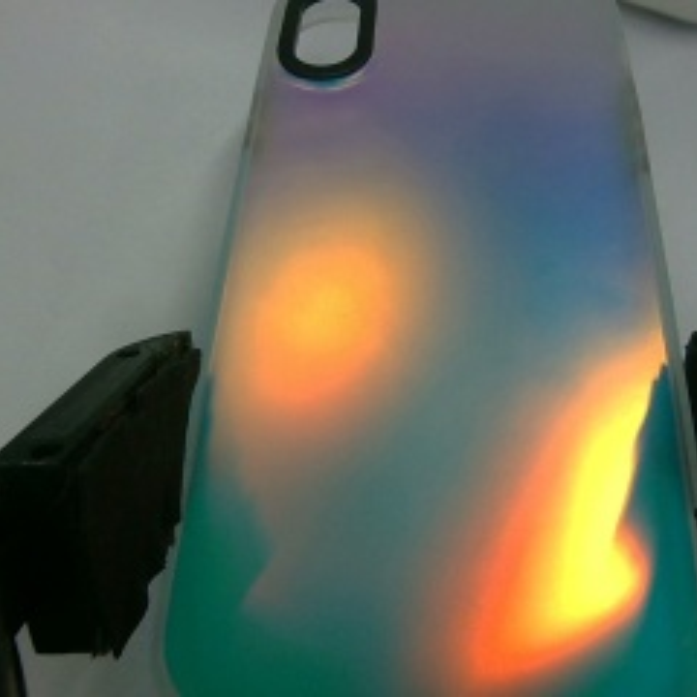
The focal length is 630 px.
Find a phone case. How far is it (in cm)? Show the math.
Pixel: (445, 361)
Edges: (213, 348), (678, 348)
Apparent span = 678 − 213 = 465 px
Actual span ≈ 6.5 cm
Distance from the camera = focal length × actual span / apparent span = 630 × 6.5 / 465 = 8.8 cm
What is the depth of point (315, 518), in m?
0.08
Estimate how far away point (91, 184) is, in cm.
16.4
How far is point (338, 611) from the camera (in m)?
0.08
